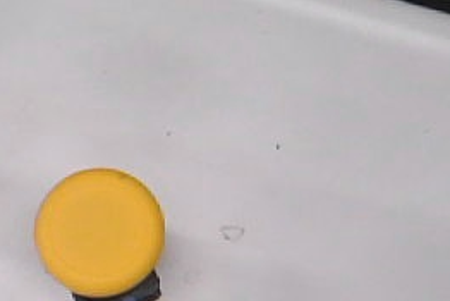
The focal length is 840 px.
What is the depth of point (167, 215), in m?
0.324
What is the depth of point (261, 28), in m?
0.349
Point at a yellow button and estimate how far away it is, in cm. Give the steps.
Pixel: (102, 221)
Opposite edges: (55, 187), (145, 277)
Span in pixels = √((145 − 55)² + (277 − 187)²) = 127 px
Physical span ≈ 3.8 cm
Depth = focal length × physical span ÷ span in pixels = 840 × 3.8 ÷ 127 = 25.1 cm
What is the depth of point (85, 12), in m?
0.344
